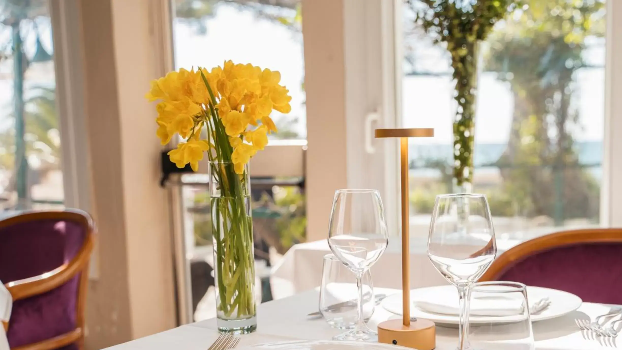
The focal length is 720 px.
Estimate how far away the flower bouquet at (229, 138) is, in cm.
97.2
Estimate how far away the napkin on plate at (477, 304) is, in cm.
75.7
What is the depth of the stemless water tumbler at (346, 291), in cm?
103.8
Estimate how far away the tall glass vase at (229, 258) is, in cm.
99.8
